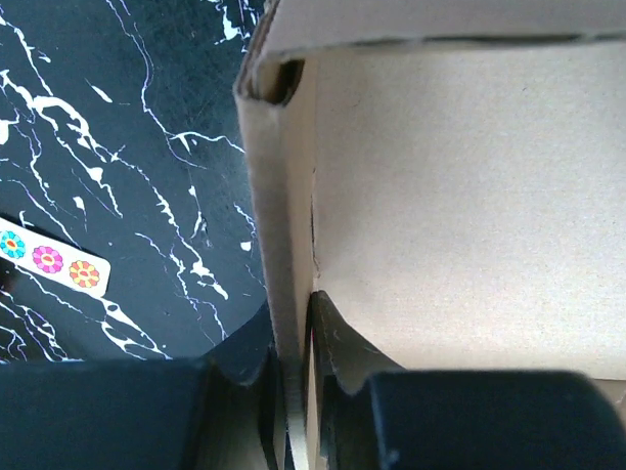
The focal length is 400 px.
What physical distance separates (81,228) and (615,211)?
24.1cm

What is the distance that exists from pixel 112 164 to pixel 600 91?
0.648ft

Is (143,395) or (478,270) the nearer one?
(143,395)

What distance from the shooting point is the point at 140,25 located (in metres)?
0.164

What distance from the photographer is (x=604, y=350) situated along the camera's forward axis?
0.188 metres

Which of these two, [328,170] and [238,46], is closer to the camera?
[328,170]

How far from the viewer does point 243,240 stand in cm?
20.0

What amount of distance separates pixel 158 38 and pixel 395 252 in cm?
13.1

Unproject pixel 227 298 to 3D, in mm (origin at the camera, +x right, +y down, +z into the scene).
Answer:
(-47, 35, 217)

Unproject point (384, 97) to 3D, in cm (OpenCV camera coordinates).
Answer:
(2.2, -4.3, 12.5)

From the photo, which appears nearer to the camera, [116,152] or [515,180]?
[515,180]

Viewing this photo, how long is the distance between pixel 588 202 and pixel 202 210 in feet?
0.528

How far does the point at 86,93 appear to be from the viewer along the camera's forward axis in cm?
17.9

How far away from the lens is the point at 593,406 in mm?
32

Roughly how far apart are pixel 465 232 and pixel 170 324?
171 mm

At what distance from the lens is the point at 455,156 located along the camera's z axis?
132mm

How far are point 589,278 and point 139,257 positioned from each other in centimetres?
21.1

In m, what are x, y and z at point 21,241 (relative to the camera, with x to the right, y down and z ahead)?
(-0.162, 0.003, 0.218)

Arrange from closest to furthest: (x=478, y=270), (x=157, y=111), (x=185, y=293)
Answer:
(x=478, y=270) → (x=157, y=111) → (x=185, y=293)

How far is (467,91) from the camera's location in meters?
0.122

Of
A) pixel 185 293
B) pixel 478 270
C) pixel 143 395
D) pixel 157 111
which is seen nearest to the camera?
pixel 143 395

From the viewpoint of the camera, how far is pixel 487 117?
125 millimetres

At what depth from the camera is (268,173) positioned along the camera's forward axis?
6.2 centimetres
